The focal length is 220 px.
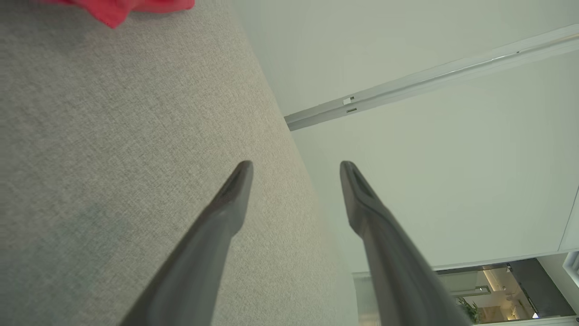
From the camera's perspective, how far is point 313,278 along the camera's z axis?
35.8cm

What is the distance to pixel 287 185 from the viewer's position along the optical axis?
1.151 feet

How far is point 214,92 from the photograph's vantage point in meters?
0.237

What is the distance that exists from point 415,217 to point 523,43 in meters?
0.688

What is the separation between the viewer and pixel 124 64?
0.151m

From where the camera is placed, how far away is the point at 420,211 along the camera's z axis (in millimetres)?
909

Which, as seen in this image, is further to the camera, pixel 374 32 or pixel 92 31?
pixel 374 32

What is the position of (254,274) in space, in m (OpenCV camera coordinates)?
(-0.036, 0.124, 0.226)

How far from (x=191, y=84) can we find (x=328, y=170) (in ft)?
2.411

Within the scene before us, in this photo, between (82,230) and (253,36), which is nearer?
(82,230)

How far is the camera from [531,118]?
64.1cm

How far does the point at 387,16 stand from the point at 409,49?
0.365ft

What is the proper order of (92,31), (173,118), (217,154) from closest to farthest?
(92,31) → (173,118) → (217,154)

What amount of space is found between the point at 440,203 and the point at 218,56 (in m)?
0.975

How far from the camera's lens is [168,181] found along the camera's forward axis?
163mm

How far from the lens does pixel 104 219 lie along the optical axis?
0.123 m

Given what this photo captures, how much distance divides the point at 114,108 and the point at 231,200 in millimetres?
120

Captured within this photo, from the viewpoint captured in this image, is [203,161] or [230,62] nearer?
[203,161]

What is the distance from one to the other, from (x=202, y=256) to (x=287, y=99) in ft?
2.368

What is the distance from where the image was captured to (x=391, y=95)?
0.686 metres

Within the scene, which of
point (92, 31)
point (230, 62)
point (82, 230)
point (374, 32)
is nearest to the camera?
point (82, 230)

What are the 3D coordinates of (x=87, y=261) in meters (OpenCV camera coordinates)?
(-0.109, 0.058, 0.112)

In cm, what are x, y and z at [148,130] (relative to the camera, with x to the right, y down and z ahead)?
(-10.3, -1.8, 15.8)
